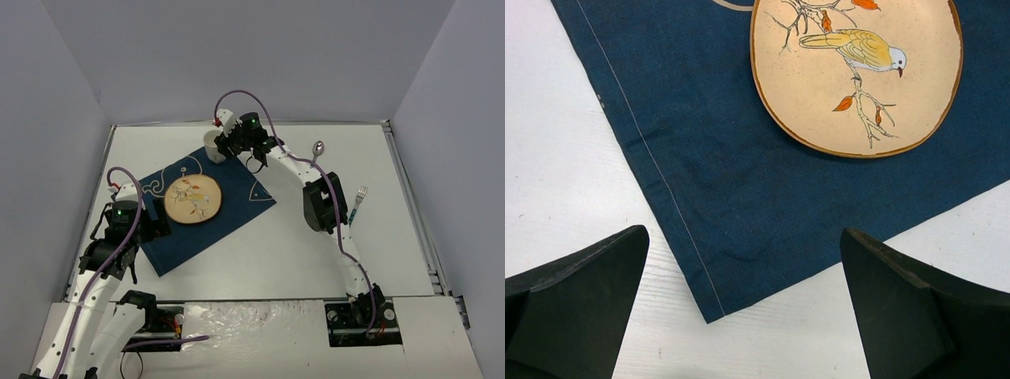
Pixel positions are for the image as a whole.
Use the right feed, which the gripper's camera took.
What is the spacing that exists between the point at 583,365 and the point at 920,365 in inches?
3.66

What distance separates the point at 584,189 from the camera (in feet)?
0.931

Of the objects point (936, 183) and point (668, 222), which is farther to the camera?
point (936, 183)

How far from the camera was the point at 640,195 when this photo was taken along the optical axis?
28.9cm

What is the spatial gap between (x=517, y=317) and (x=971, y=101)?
1.269 ft

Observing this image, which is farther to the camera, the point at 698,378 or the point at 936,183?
the point at 936,183

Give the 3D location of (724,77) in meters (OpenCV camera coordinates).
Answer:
(-0.029, -0.101, 0.297)

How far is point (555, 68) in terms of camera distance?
0.283 m

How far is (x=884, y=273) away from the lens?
0.100m

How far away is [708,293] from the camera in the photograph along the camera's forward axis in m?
0.289

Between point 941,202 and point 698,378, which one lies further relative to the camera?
point 941,202

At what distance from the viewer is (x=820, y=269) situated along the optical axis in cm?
30.4

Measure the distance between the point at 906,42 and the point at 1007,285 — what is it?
0.865 feet

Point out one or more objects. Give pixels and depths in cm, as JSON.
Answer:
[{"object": "plate", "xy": [859, 65], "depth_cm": 30.6}]

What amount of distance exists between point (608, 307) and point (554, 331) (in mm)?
31

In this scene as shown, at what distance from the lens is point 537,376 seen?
0.075m

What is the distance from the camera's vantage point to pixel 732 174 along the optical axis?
11.63 inches

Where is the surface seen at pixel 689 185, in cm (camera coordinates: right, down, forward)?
(-6.1, -0.4, 29.1)
